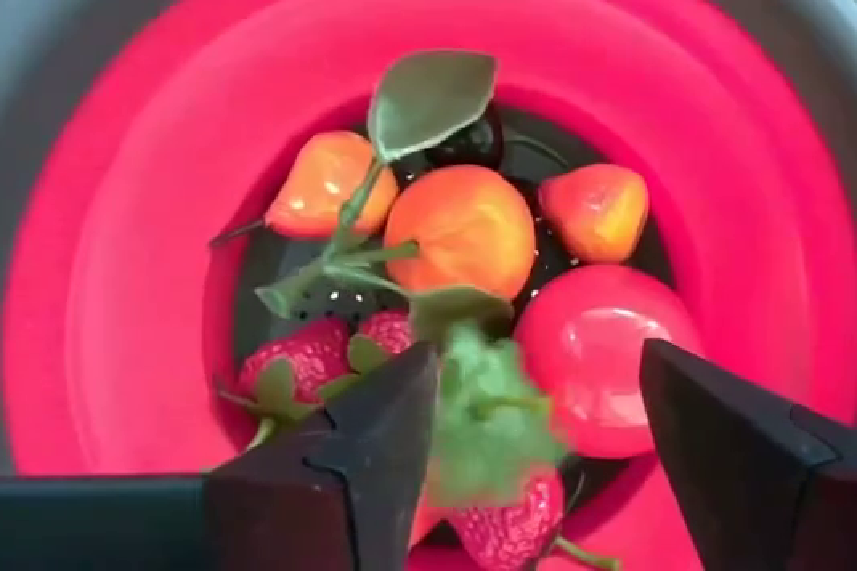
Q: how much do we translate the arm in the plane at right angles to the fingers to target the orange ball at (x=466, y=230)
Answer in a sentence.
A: Lining the jaws up with the orange ball at (x=466, y=230) requires a translation of 0.019 metres left and 0.021 metres up.
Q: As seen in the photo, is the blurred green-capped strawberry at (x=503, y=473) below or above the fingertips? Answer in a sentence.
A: In the photo, the blurred green-capped strawberry at (x=503, y=473) is below the fingertips.
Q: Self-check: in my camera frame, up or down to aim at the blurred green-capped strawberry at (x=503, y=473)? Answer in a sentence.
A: To point straight at the blurred green-capped strawberry at (x=503, y=473), the robot's hand shifts in its camera picture down.
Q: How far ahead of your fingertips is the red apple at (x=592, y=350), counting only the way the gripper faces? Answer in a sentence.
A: Projected onto the approach axis, the distance from the fingertips to the red apple at (x=592, y=350) comes to 0.026 metres.
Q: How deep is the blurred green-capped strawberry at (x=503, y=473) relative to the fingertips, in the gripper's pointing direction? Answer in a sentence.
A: Only counting the approach direction, the blurred green-capped strawberry at (x=503, y=473) is forward of the fingertip plane by 0.009 metres.
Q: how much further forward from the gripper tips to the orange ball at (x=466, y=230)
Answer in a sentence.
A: The gripper's remaining advance to be level with the orange ball at (x=466, y=230) is 0.033 metres.
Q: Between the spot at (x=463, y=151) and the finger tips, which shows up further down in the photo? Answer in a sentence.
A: In the photo, the finger tips appear further down.
